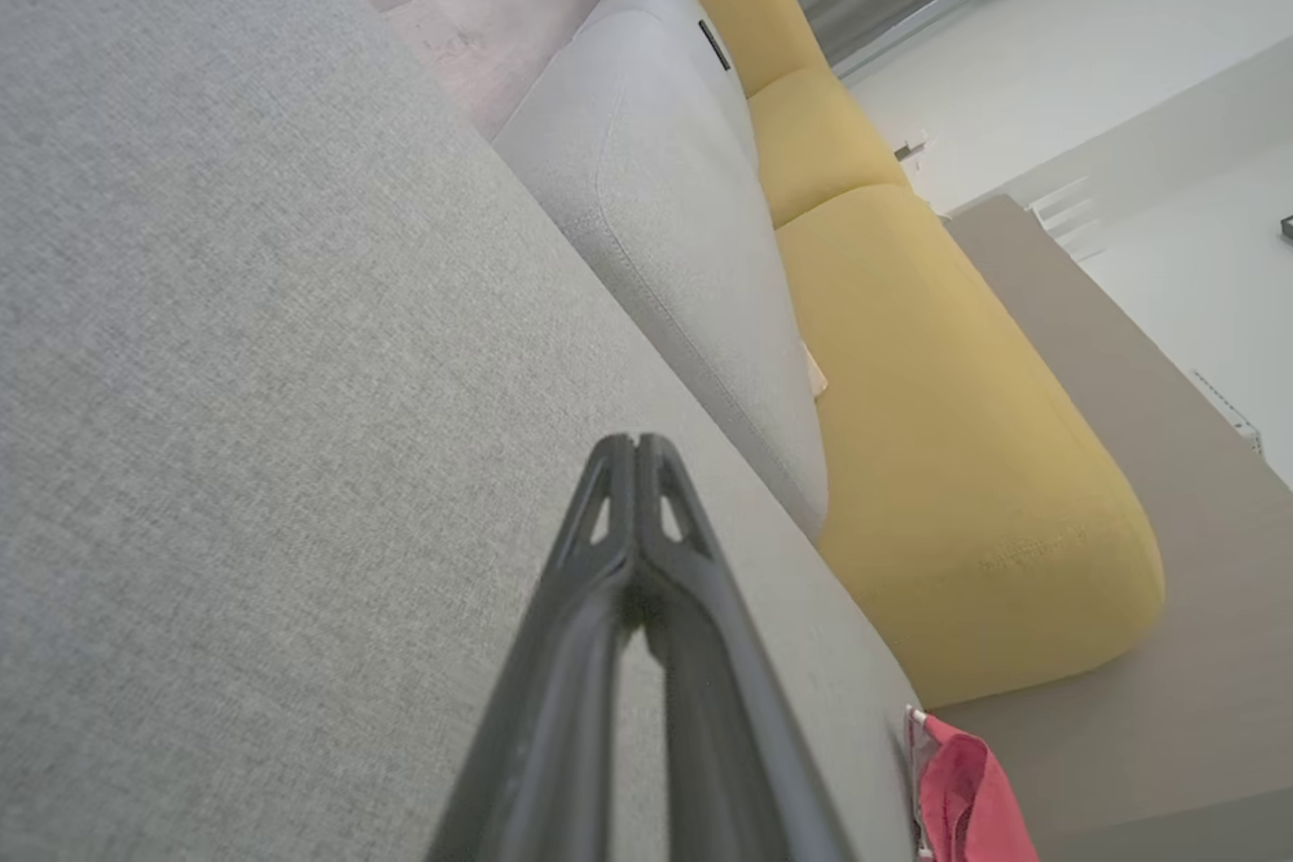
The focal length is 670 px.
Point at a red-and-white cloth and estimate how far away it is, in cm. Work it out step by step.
Location: (963, 798)
Edges: (914, 790), (1007, 780)
Size in the image = √((1007 - 914)² + (790 - 780)²) = 94 px
True size ≈ 6.7 cm
Distance = focal length · true size / size in the image = 670 · 6.7 / 94 = 47.8 cm
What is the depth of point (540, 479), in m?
0.264
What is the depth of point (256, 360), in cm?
18.1
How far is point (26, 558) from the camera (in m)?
0.123
